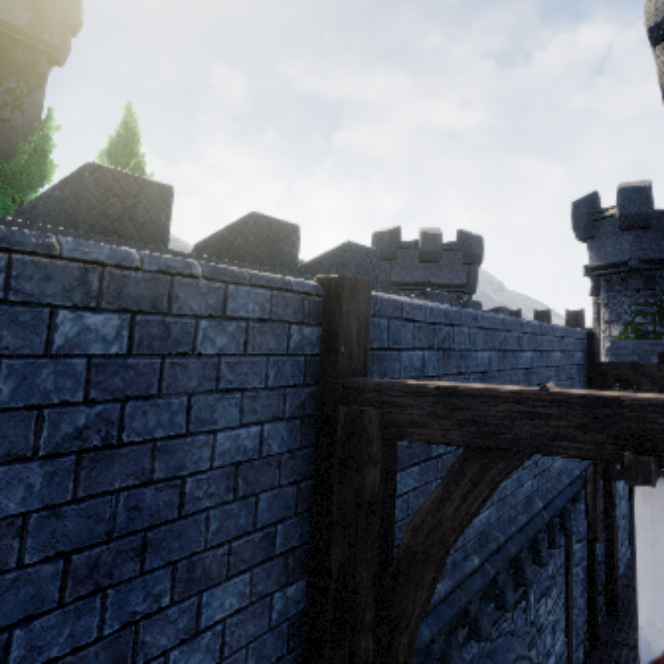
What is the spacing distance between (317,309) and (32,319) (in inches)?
74.6

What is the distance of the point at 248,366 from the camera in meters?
3.61

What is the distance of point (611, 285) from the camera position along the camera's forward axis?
27.3 meters

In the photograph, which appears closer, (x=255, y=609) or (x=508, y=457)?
(x=508, y=457)

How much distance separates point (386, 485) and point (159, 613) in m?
1.40

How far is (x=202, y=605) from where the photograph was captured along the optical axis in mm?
3436

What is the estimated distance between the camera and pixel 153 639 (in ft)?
10.4

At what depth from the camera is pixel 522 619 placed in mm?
10202

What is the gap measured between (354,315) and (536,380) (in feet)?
18.7

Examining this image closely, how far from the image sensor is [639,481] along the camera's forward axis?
116 inches

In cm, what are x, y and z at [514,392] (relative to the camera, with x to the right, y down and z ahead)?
(103, 32, 352)

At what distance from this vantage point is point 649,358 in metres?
21.0

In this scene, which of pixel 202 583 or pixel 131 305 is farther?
pixel 202 583

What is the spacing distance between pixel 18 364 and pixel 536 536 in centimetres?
879

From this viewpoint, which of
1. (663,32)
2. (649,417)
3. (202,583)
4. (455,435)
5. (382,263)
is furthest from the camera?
(382,263)

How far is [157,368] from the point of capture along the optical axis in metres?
3.08

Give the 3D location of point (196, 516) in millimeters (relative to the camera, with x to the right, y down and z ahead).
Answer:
(-623, 854, 3359)

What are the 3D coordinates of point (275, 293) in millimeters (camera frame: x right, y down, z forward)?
(-310, -248, 3783)

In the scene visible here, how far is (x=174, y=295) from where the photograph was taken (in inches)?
123

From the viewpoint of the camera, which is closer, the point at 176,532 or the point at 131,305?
the point at 131,305

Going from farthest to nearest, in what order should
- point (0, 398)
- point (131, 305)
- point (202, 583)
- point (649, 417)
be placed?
1. point (202, 583)
2. point (649, 417)
3. point (131, 305)
4. point (0, 398)

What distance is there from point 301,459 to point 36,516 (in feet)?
5.56

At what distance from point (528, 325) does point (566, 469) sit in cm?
335
